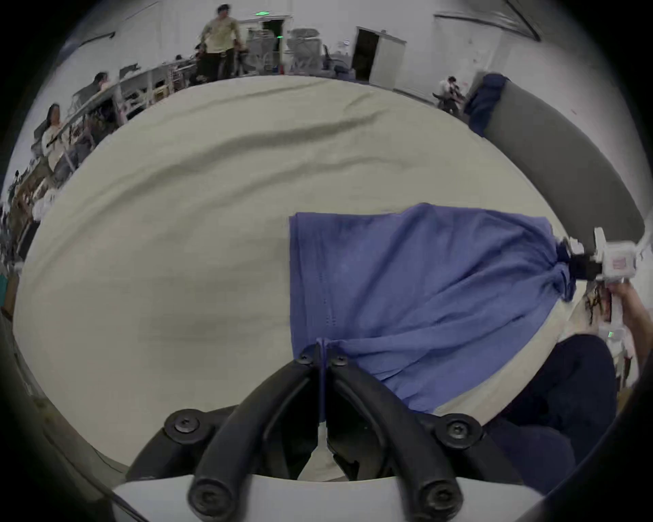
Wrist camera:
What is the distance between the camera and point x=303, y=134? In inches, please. roughly 9.7 in
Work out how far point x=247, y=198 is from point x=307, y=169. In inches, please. roughly 3.1 in
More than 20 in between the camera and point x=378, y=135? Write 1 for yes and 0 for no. 0
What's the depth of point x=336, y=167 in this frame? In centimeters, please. roughly 21.4 cm
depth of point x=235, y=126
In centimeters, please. roughly 24.8 cm
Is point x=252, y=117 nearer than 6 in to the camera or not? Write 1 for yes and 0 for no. 0
